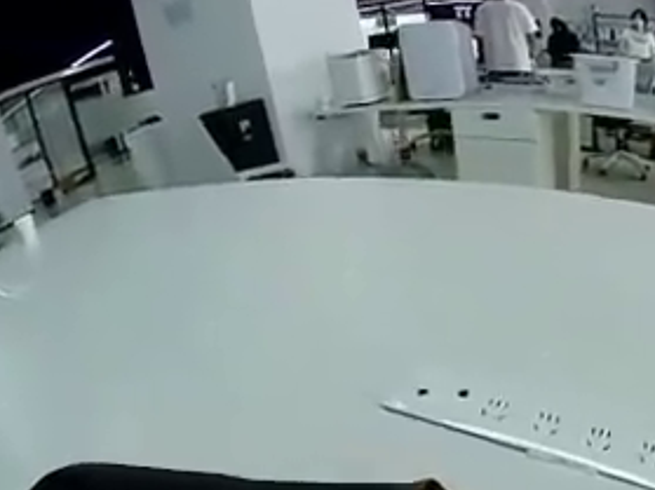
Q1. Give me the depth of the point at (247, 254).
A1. I'd say 29.7 in.

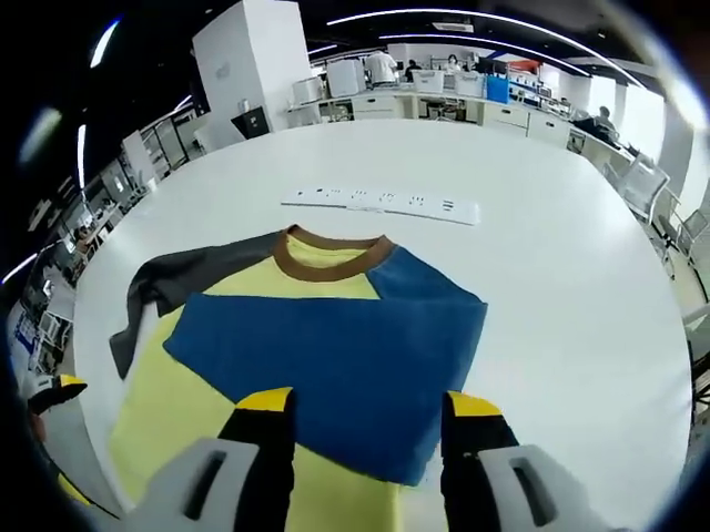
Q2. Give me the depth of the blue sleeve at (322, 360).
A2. I'd say 6.7 in.

